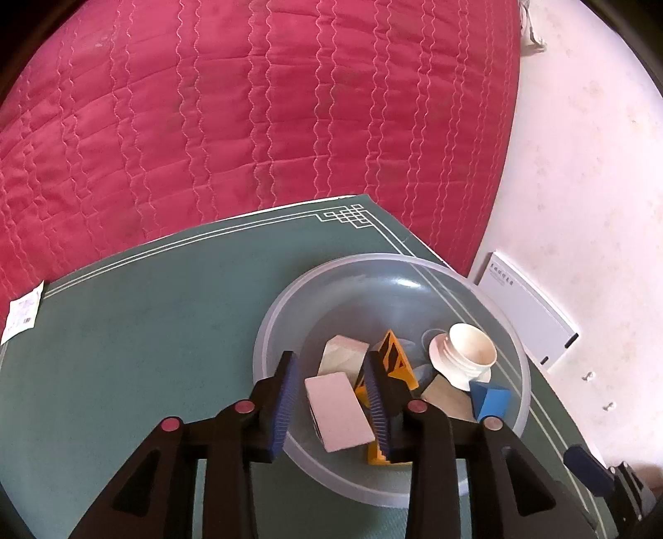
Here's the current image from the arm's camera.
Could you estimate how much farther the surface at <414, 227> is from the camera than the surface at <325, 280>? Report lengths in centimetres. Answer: 32.2 centimetres, approximately.
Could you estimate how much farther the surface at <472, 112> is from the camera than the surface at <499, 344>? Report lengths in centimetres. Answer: 20.7 centimetres, approximately.
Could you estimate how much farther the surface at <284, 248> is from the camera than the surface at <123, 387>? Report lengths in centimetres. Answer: 15.3 centimetres, approximately.
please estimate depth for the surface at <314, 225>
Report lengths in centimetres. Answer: Roughly 35.9 centimetres from the viewpoint.
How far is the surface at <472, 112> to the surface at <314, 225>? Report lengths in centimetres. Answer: Estimated: 45.8 centimetres.
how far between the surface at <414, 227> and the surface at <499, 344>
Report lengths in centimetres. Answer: I'd say 40.9 centimetres.
